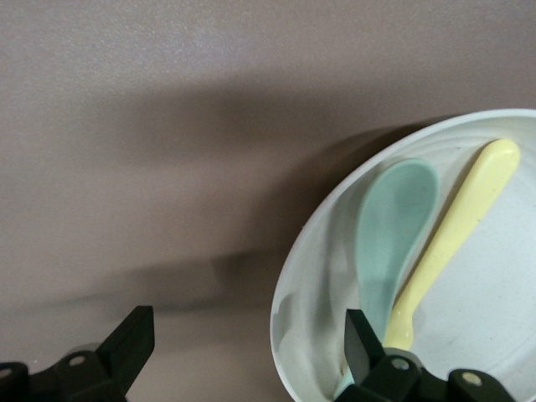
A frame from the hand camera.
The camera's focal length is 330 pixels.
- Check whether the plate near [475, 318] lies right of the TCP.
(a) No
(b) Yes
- (b)
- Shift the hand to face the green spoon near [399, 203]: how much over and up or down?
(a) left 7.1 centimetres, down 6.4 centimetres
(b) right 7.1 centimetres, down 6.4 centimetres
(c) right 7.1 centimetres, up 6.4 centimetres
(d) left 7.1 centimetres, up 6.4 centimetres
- (c)
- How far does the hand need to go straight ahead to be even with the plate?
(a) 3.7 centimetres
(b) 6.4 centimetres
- (a)
